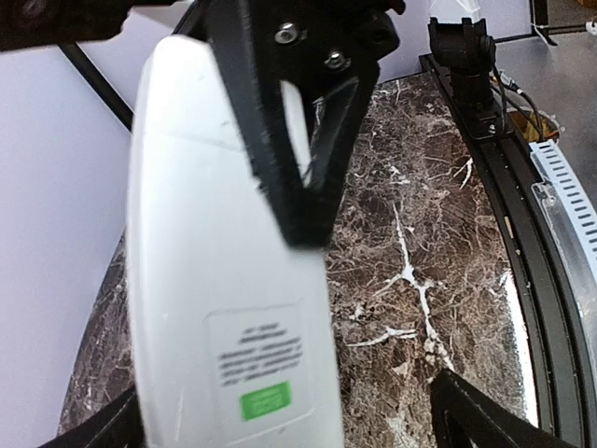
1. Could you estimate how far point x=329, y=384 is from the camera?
Approx. 0.081 metres.
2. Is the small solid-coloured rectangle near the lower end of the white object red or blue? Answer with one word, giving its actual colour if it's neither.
Green
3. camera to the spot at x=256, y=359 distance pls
Approx. 0.069 metres.
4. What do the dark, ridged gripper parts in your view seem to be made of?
They seem to be made of black plastic or rubber.
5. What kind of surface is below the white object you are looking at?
A brown, marble-patterned surface with white veins
